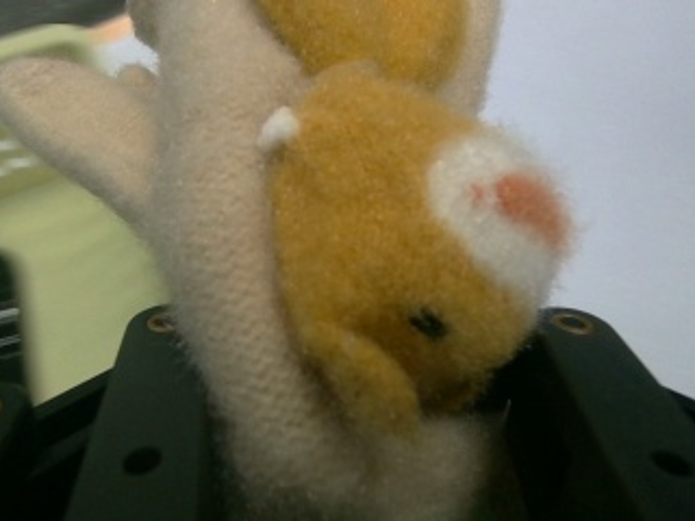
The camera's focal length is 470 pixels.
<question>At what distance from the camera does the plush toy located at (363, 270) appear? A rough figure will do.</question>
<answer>6 cm</answer>
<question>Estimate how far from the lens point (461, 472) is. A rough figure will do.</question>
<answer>7 cm</answer>
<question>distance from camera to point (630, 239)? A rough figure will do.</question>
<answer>27 cm</answer>
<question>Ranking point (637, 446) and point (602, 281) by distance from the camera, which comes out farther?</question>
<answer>point (602, 281)</answer>
